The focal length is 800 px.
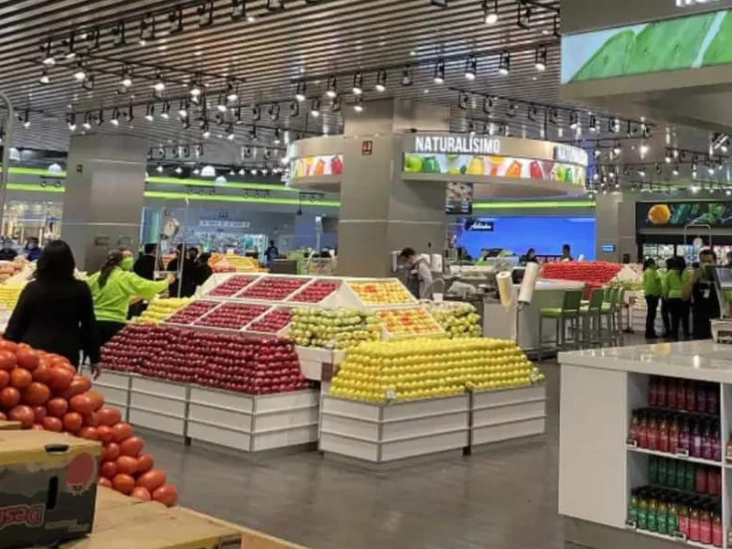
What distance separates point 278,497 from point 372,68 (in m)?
7.60

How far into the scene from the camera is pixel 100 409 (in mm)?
3022

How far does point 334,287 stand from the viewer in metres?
7.73

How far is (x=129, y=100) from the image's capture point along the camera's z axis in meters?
15.0

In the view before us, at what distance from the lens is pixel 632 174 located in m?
20.8

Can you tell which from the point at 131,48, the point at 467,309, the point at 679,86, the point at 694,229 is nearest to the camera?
the point at 679,86

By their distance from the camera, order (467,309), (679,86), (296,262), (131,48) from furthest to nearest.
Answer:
(296,262), (131,48), (467,309), (679,86)

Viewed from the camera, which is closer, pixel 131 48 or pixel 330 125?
pixel 131 48

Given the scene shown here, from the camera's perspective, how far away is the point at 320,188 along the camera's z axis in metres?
15.7

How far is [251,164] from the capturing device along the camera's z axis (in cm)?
2636

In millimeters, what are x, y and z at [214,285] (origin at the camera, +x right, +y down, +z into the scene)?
(-1663, 116, 8953)

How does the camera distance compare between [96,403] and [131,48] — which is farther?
[131,48]

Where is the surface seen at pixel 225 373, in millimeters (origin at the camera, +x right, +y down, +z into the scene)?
(-1131, 803, 6560)

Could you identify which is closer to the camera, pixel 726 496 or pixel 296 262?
pixel 726 496

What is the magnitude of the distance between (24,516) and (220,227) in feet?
99.6

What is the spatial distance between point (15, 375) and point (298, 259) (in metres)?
14.8

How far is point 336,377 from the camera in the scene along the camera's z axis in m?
6.44

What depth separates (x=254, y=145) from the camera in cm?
2047

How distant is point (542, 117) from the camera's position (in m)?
14.9

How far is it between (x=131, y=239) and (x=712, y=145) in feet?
40.0

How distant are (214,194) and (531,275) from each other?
2096 centimetres

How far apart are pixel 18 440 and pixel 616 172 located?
2071cm

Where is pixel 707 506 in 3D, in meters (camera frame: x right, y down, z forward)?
(1.73, 1.18, 3.96)
